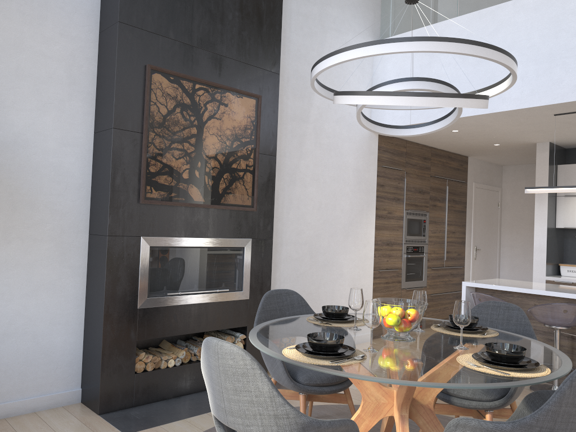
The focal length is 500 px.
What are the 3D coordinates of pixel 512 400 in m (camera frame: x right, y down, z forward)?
(1.21, 0.99, 2.68)

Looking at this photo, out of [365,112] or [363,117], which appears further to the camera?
[365,112]

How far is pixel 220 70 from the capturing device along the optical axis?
158 inches

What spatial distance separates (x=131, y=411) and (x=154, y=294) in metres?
0.81

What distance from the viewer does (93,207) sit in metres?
3.57

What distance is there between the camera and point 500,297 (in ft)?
16.0

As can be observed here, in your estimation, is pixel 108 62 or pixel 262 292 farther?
pixel 262 292

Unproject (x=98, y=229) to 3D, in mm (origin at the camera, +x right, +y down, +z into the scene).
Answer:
(-1323, 92, 3485)

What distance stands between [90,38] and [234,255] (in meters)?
1.96

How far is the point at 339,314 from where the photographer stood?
2862 mm

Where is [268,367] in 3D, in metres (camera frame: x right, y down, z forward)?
(-0.12, 0.90, 2.99)

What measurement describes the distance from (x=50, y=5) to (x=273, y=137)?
6.35ft

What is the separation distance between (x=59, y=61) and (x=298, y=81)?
2.35 meters

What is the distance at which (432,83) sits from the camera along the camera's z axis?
2286 millimetres

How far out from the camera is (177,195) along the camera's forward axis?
147 inches

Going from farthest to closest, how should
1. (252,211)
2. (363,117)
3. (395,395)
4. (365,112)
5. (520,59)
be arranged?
1. (365,112)
2. (520,59)
3. (252,211)
4. (363,117)
5. (395,395)

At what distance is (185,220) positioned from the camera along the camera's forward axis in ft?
12.4

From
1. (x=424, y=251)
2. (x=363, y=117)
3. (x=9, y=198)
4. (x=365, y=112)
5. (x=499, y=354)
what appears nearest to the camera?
(x=499, y=354)

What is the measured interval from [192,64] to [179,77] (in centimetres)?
18

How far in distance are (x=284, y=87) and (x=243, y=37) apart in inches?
33.6

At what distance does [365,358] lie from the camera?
6.82ft

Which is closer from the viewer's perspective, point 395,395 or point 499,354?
point 499,354

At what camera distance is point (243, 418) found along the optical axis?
1.75 meters
